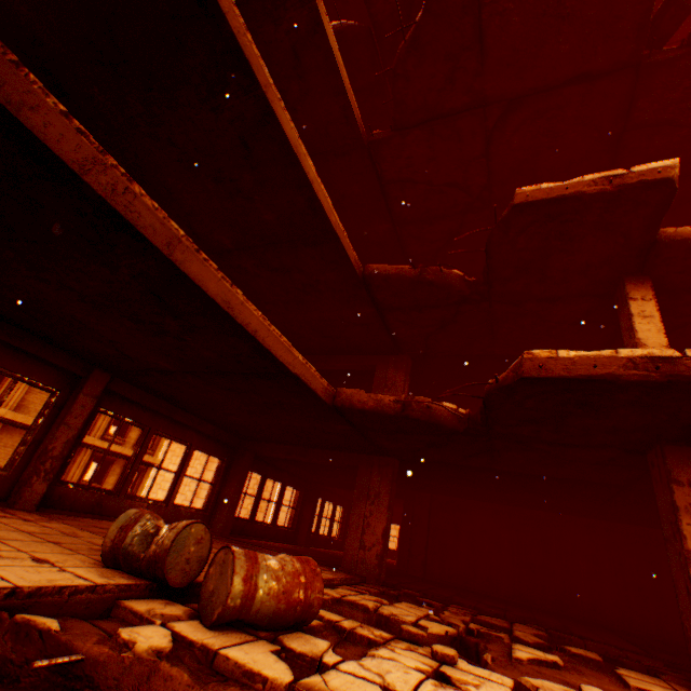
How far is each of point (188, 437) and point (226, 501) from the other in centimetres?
231

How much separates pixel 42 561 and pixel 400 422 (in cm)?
492

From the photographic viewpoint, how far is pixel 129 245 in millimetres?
3264

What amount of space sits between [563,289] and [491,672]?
623cm

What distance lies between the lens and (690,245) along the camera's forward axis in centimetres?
538

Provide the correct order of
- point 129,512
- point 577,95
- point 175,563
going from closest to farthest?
point 175,563, point 129,512, point 577,95

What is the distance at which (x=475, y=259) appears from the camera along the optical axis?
1059 centimetres

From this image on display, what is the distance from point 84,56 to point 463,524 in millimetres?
14481

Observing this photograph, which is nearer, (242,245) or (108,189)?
(108,189)

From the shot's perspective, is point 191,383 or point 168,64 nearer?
point 168,64

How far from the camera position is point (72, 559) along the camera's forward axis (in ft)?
10.6

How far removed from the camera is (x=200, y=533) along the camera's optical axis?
11.0 feet

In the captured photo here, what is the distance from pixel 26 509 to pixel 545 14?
39.4 feet

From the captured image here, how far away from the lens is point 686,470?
4559mm

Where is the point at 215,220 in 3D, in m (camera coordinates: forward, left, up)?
(7.00, 2.64, 2.53)

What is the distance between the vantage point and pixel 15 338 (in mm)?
5902

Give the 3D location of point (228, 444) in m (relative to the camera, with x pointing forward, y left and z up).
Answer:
(10.52, 3.57, -3.01)

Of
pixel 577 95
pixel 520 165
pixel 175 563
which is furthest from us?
pixel 520 165

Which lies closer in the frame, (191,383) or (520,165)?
(191,383)

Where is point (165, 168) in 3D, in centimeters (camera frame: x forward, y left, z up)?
(613, 319, 313)

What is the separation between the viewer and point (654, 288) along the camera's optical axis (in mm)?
6262

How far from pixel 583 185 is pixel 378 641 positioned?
6.39 meters

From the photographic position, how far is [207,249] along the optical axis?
25.8ft
